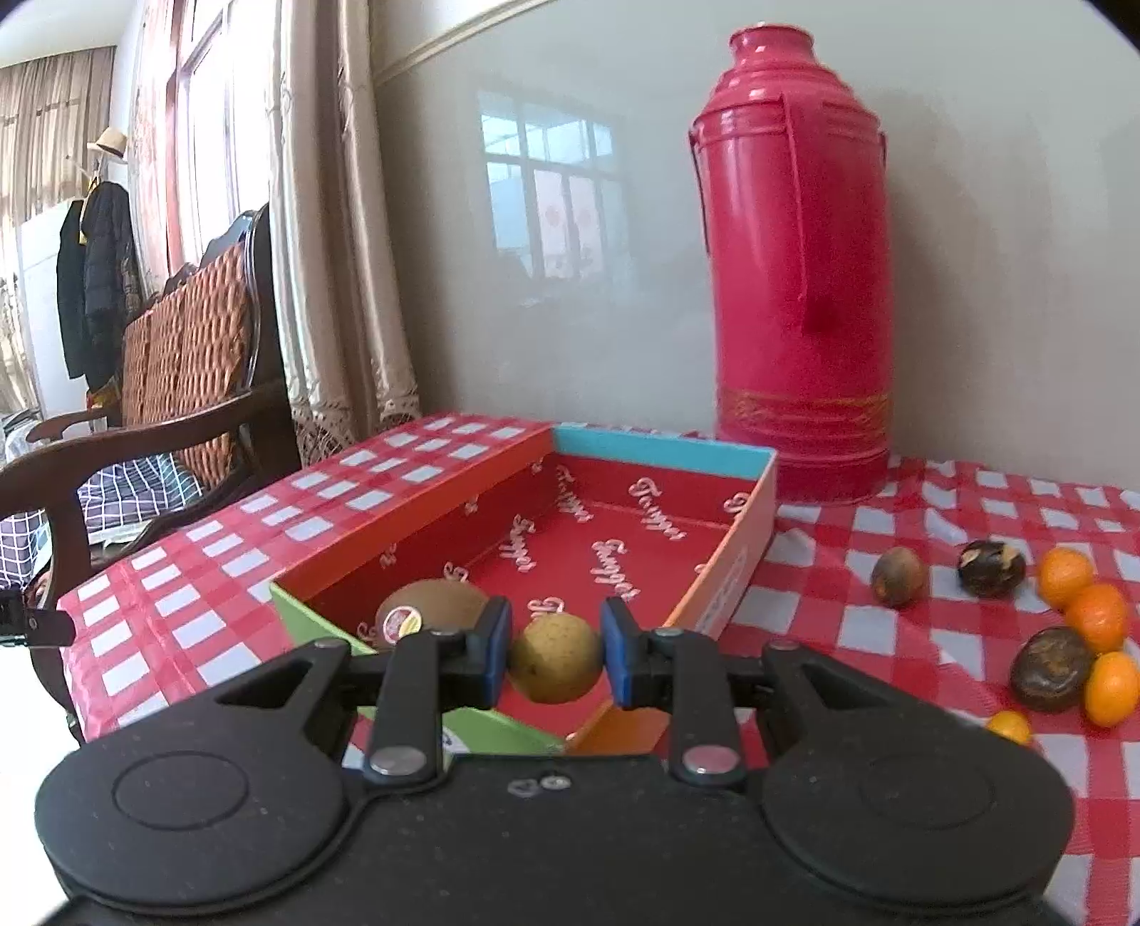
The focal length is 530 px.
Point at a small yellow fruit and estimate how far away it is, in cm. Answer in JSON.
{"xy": [556, 657], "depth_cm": 11.3}
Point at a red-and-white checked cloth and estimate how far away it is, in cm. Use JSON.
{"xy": [179, 618], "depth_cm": 28.2}
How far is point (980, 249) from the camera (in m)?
0.312
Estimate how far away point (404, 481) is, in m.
0.468
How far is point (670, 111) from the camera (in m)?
0.426
